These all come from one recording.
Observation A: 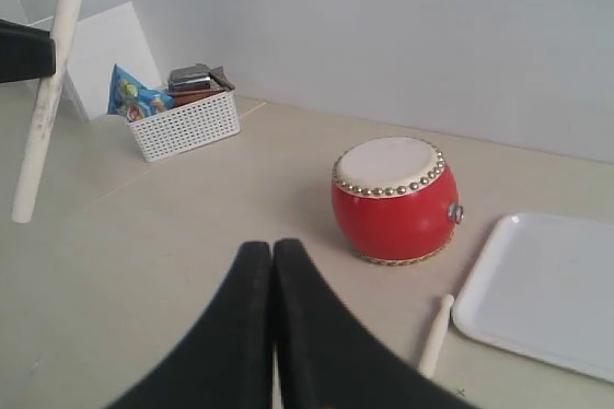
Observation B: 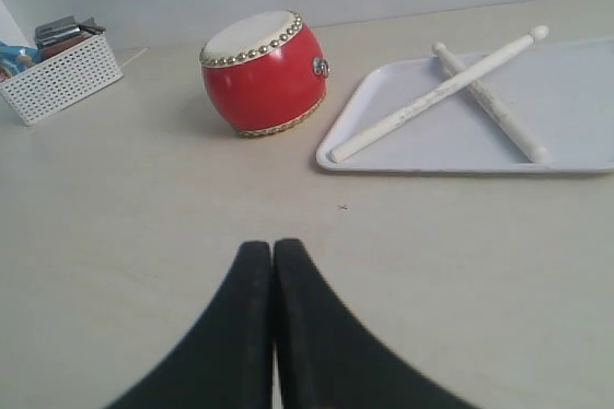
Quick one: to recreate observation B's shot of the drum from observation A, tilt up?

no

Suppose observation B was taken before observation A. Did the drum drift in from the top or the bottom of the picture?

the top

